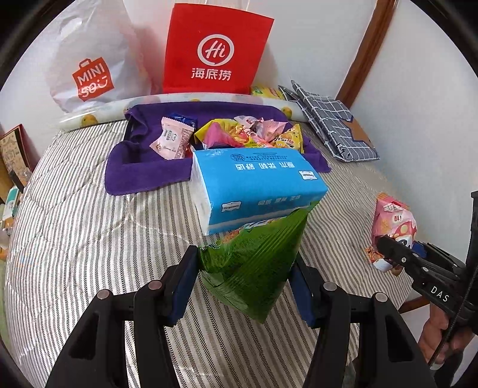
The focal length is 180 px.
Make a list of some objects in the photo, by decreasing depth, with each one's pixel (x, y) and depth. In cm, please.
dark checkered cloth pouch: [326, 115]; 48.2 cm
yellow snack package: [256, 91]; 45.2 cm
yellow snack package: [292, 138]; 30.1 cm
yellow snack package: [226, 125]; 25.8 cm
dark blue snack package: [191, 122]; 25.7 cm
purple towel: [132, 166]; 19.1 cm
blue tissue pack: [231, 189]; 17.4 cm

